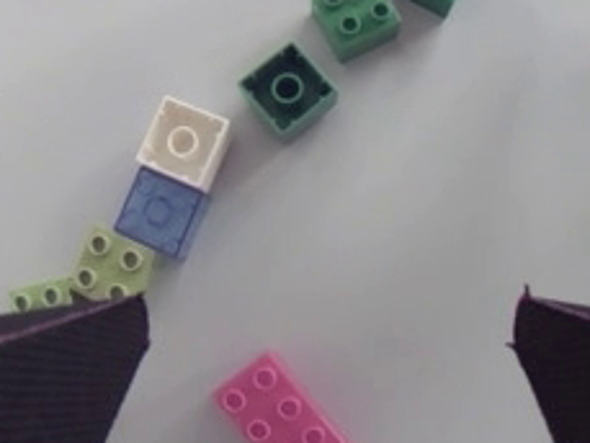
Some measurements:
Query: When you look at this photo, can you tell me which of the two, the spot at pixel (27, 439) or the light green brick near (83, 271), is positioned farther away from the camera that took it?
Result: the light green brick near (83, 271)
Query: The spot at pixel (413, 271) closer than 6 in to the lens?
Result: nope
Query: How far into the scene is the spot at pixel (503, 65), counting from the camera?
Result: 265 mm
